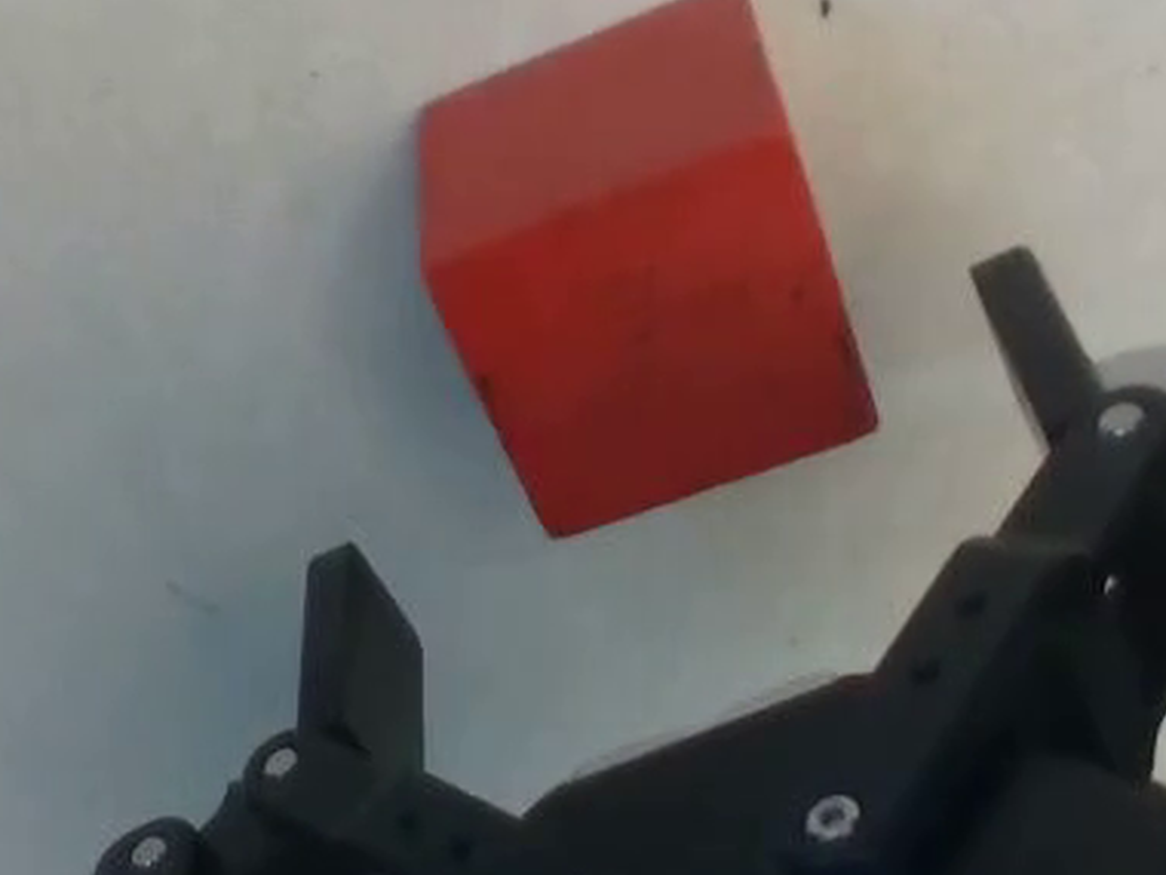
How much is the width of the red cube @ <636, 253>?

5 cm

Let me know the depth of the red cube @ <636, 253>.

24 cm

